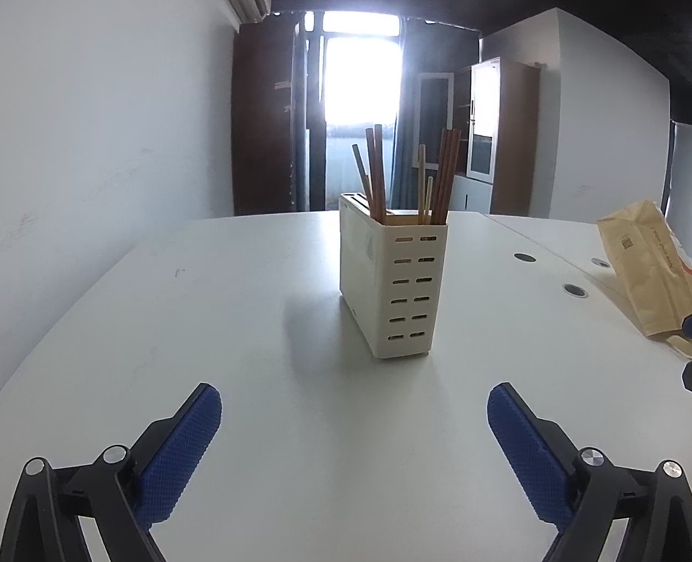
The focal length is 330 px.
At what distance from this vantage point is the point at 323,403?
32.2 cm

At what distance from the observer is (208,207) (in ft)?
5.708

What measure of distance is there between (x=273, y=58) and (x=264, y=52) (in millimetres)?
85

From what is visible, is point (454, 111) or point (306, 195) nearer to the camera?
point (454, 111)

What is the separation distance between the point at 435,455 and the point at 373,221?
0.792ft

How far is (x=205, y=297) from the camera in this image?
53.7 centimetres

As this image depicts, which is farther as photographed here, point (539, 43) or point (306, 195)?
point (306, 195)

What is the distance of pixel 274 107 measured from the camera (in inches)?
82.68

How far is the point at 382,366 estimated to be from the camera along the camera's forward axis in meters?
0.379

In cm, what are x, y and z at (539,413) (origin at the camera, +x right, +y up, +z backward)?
(20.9, -14.0, -29.2)

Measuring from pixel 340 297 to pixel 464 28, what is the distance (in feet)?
11.815

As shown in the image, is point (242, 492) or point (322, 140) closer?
point (242, 492)

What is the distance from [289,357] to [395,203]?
10.358ft

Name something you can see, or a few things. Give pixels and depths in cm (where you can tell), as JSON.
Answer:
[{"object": "white table", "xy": [252, 318], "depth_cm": 47.9}, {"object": "cream slotted utensil holder", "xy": [392, 285], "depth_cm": 34.7}, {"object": "brown paper bag", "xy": [651, 269]}]

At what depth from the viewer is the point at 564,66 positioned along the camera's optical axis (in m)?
1.662

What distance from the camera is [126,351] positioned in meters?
0.380

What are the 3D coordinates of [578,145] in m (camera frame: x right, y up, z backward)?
(1.754, 1.062, -1.910)

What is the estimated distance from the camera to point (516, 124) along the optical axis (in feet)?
6.858
